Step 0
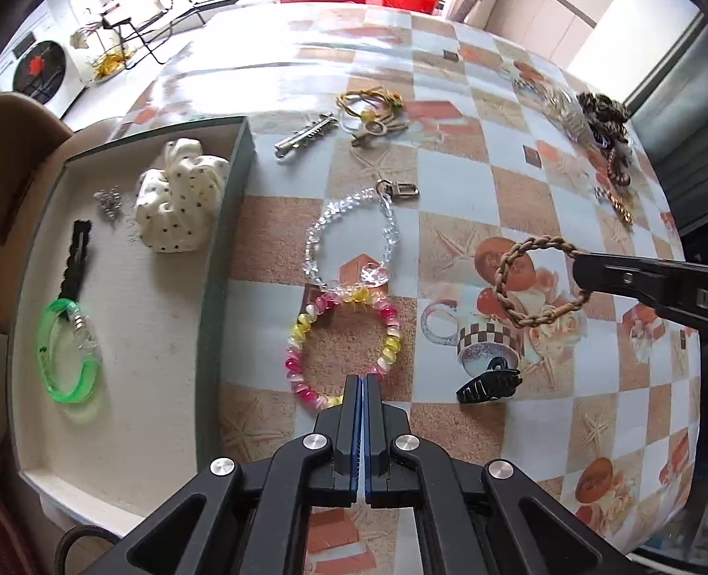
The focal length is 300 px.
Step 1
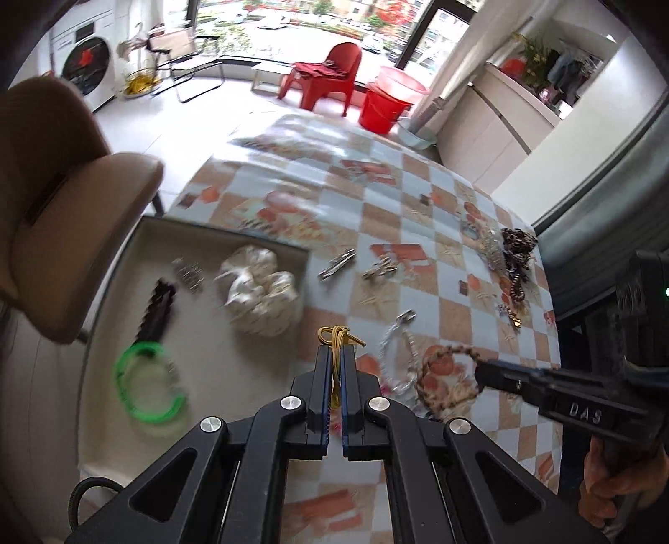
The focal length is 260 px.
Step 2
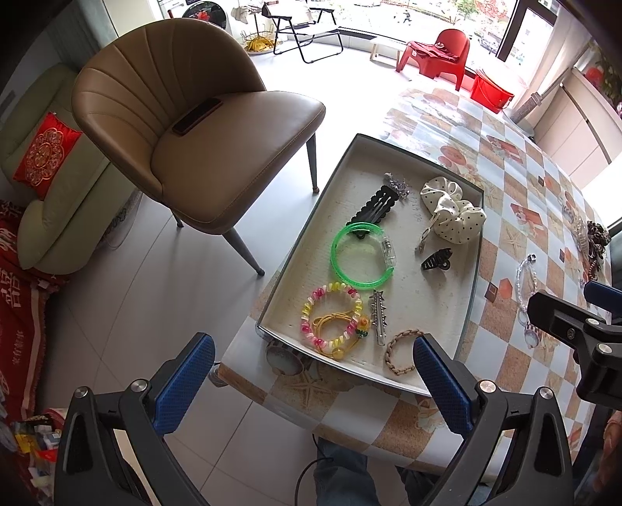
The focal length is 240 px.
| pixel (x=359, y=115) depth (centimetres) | 115.0 |
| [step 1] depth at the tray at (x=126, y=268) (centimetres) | 21.4 |
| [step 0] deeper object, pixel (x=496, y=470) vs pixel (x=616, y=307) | pixel (x=616, y=307) |
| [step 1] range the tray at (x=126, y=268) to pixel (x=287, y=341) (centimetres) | 20.3 |
